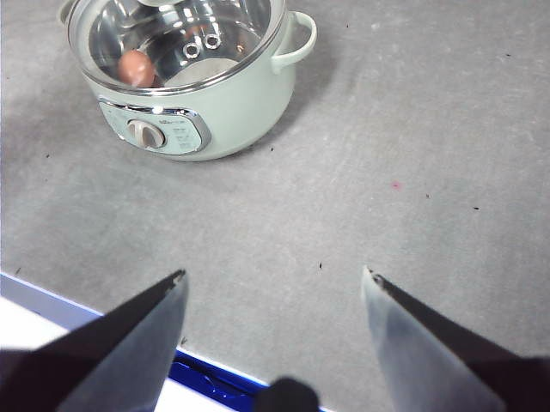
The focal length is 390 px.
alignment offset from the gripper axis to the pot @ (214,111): Left 68 mm, up 19 mm.
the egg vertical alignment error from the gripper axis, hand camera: Up 57 mm.
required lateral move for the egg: Left.
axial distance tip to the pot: 289 mm.
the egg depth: 453 mm.
